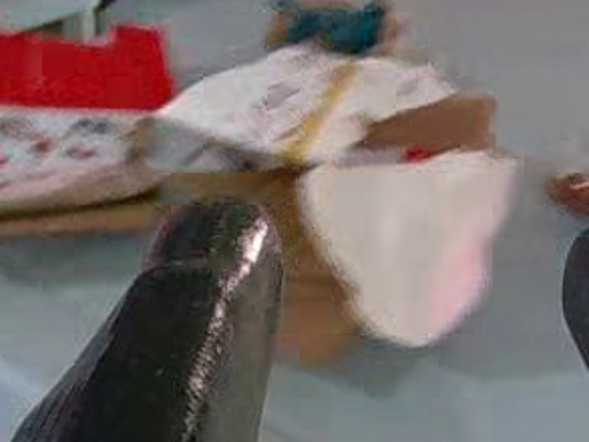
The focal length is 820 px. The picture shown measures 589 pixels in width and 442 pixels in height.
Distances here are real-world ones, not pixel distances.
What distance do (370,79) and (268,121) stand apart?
0.05m

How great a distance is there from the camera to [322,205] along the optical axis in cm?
27.7

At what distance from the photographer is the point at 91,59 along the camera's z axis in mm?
388

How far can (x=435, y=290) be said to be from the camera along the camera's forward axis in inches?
10.01

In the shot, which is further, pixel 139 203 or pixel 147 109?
pixel 147 109

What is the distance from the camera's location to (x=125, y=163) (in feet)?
1.09

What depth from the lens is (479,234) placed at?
27.0 centimetres

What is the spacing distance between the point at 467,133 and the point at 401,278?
0.09 m

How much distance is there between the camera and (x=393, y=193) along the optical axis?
0.29m

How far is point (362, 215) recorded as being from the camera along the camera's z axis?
0.28 m

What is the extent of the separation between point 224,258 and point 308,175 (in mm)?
203

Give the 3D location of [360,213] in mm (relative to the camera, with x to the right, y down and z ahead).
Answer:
(23, -3, 278)

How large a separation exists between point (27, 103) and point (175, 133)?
2.88 inches

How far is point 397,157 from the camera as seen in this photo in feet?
1.05

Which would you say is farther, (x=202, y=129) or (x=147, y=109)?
(x=147, y=109)

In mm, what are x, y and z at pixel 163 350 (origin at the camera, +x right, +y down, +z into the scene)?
(-11, 11, 71)

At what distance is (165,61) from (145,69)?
1.1 centimetres

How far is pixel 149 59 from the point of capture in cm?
39.5

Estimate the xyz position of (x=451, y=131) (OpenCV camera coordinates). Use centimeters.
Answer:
(6.3, -3.7, 32.4)

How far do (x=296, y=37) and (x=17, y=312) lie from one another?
8.07 inches
